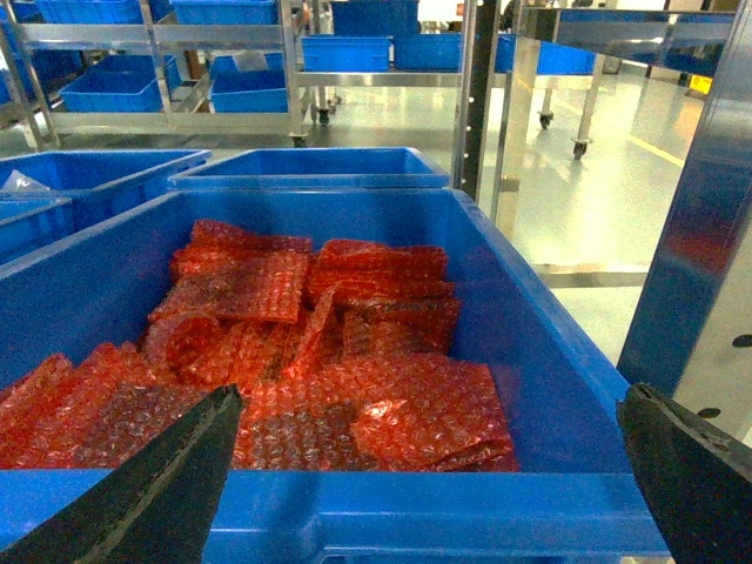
[request] How far apart are the jaw tips and the steel post at <704, 236>? (Unit: inches)
[reply] ~7.4 inches
